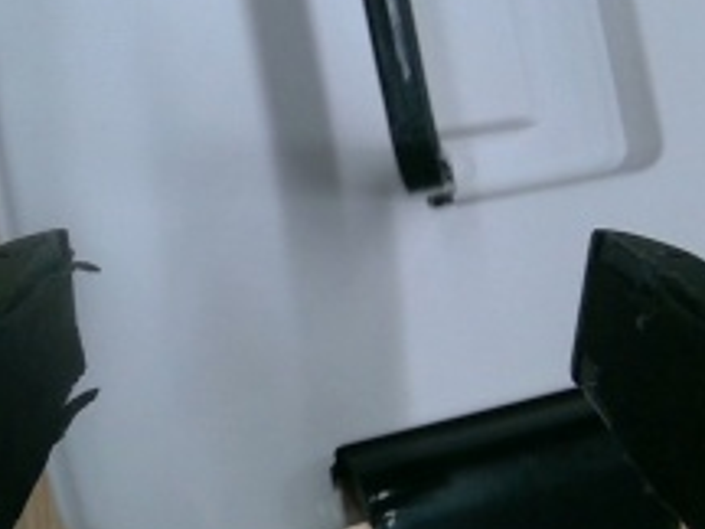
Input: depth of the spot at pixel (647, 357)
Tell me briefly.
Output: The spot at pixel (647, 357) sits 8.7 cm from the camera.
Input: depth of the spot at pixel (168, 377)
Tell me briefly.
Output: The spot at pixel (168, 377) sits 14.3 cm from the camera.
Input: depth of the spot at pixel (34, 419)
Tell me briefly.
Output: The spot at pixel (34, 419) sits 7.9 cm from the camera.
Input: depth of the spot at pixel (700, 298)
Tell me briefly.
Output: The spot at pixel (700, 298) sits 8.0 cm from the camera.
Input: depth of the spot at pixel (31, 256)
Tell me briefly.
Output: The spot at pixel (31, 256) sits 8.5 cm from the camera.
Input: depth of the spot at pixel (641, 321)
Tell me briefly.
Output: The spot at pixel (641, 321) sits 8.7 cm from the camera.
